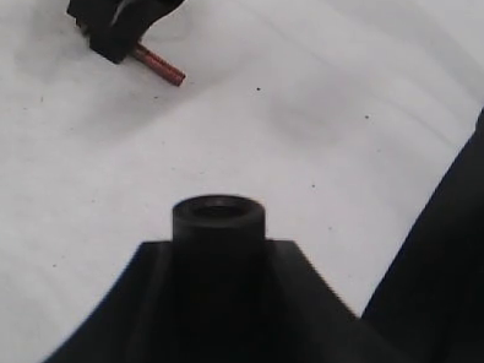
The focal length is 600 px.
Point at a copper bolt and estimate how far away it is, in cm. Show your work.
Location: (169, 72)
Edges: (134, 49), (182, 81)
Size in pixels = √((182 - 134)² + (81 - 49)²) = 58 px
Actual size ≈ 3.4 cm
Depth = focal length × actual size / size in pixels = 600 × 3.4 / 58 = 35.2 cm
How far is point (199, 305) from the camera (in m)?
0.105
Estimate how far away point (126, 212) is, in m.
0.282
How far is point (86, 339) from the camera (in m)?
0.081
